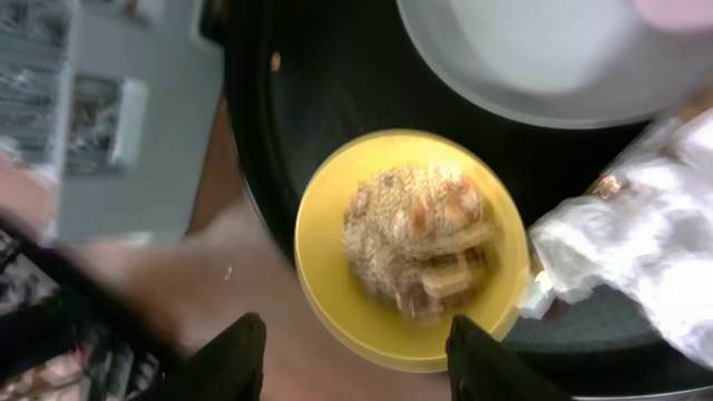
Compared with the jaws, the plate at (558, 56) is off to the right.
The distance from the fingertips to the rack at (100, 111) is 21.4 cm.
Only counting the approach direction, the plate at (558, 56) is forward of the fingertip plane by 12.7 cm.
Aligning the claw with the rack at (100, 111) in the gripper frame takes 15.4 cm left and 2.9 cm up.
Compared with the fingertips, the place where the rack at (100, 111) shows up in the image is higher.
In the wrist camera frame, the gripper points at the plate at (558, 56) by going up.
